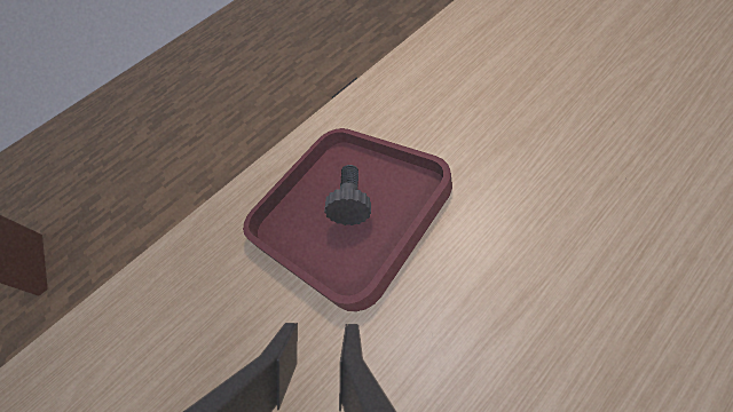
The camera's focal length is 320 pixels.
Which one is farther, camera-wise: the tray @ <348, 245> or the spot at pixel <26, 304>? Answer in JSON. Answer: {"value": "spot at pixel <26, 304>"}
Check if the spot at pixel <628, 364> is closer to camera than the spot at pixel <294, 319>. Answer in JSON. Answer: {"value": true}
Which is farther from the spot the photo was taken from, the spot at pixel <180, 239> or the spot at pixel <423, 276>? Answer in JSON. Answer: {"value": "spot at pixel <180, 239>"}
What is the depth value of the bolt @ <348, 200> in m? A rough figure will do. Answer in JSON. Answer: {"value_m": 0.32}
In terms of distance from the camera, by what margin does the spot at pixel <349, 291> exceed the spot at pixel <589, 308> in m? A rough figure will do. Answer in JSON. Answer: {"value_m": 0.06}
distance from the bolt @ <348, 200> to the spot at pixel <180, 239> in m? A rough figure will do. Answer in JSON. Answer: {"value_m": 0.26}
